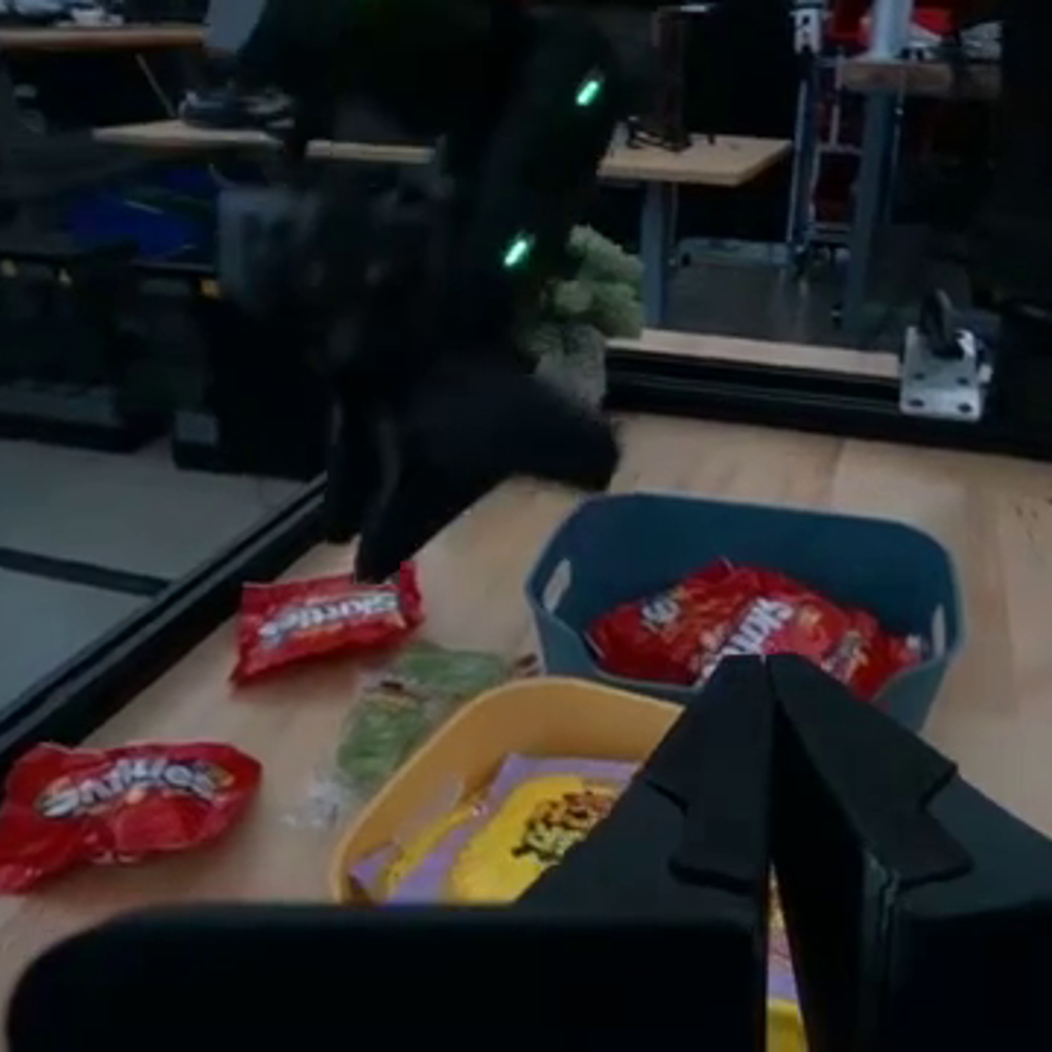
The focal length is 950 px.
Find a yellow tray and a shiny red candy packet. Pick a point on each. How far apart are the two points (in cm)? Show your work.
Yellow tray: at (544, 717), depth: about 29.1 cm
Shiny red candy packet: at (103, 805), depth: about 30.1 cm
Gap in the image plane: about 14.7 cm
Depth gap = 30.1 - 29.1 = 1.0 cm
Distance = sqrt(gap in the image plane^2 + depth gap^2) = sqrt(14.7^2 + 1.0^2) = 14.7 cm
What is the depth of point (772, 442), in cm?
60.9
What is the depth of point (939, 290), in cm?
66.1
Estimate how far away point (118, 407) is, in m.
2.494
